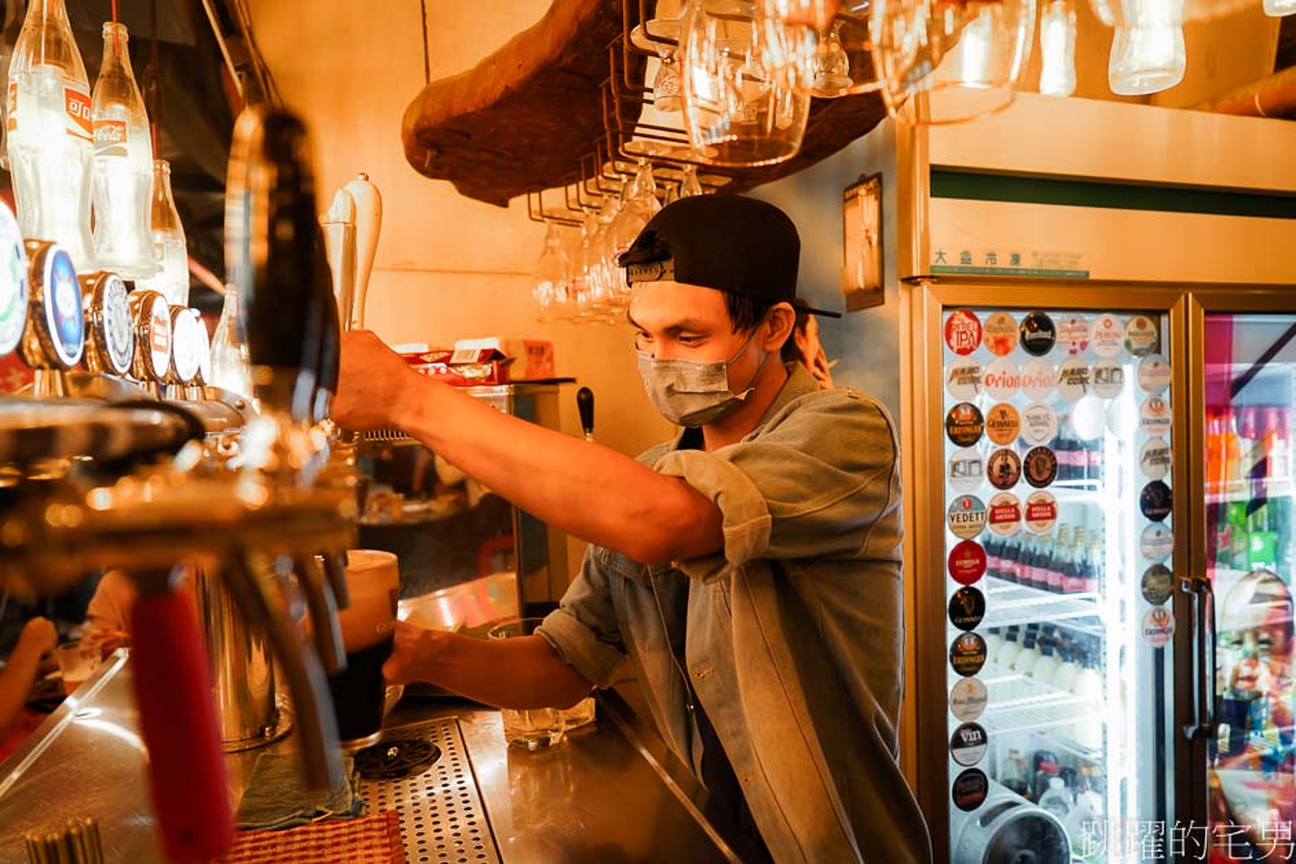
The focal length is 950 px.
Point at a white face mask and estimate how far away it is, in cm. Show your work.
Position in the image: (695, 387)
Edges: (644, 388), (754, 384)
Apparent size = √((754 − 644)² + (388 − 384)²) = 110 px
Physical size ≈ 13.3 cm
Distance from the camera = focal length × physical size ÷ apparent size = 950 × 13.3 ÷ 110 = 114.9 cm
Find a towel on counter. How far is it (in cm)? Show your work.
Position in the image: (292, 795)
Edges: (242, 797), (358, 793)
Apparent size = √((358 − 242)² + (797 − 793)²) = 116 px
Physical size ≈ 11.2 cm
Distance from the camera = focal length × physical size ÷ apparent size = 950 × 11.2 ÷ 116 = 91.7 cm
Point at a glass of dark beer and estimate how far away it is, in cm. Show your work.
Position in the image: (365, 645)
Edges: (354, 749), (376, 551)
Apparent size = √((376 − 354)² + (749 − 551)²) = 199 px
Physical size ≈ 17.5 cm
Distance from the camera = focal length × physical size ÷ apparent size = 950 × 17.5 ÷ 199 = 83.5 cm
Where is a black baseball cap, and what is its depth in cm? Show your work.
Position in the image: (721, 248)
Edges: (636, 237), (798, 256)
Apparent size = √((798 − 636)² + (256 − 237)²) = 163 px
Physical size ≈ 19.1 cm
Distance from the camera = focal length × physical size ÷ apparent size = 950 × 19.1 ÷ 163 = 111.3 cm
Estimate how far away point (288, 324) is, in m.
0.392
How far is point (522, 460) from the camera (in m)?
0.849
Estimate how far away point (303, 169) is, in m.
0.397
